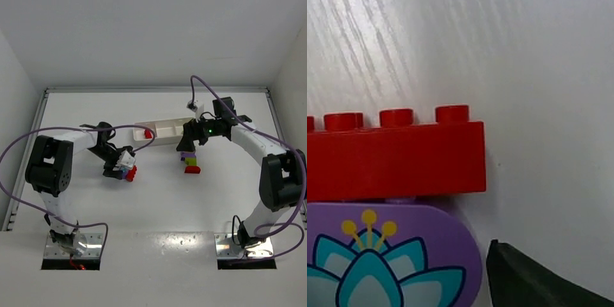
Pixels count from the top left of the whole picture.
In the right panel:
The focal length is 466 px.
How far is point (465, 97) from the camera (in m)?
0.150
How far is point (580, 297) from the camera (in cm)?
9.7
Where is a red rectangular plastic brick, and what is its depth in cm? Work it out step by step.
Position in the image: (368, 160)
Edge pixels: (367, 127), (372, 200)
Apparent size = √((372 − 367)² + (200 − 127)²) = 73 px
Actual size ≈ 2.0 cm
Distance = focal length × actual size / apparent size = 466 × 2.0 / 73 = 12.8 cm
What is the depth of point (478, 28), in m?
0.146
